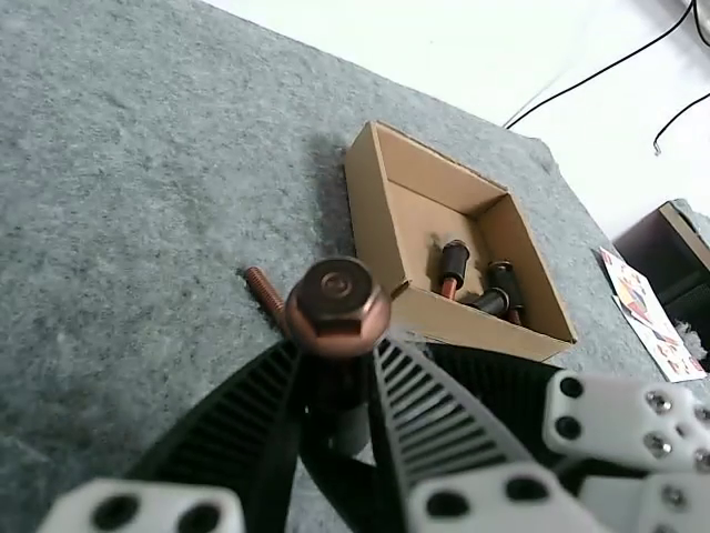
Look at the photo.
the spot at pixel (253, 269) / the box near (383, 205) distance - 8.9 centimeters
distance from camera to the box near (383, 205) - 29.2 centimeters
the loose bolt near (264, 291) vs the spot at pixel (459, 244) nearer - the loose bolt near (264, 291)
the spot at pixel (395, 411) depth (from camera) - 9.2 centimeters
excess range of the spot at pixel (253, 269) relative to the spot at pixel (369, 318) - 14.2 centimeters
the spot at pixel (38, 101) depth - 24.1 centimeters
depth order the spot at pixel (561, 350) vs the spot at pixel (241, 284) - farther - the spot at pixel (561, 350)
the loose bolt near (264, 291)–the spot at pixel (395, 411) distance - 15.8 centimeters
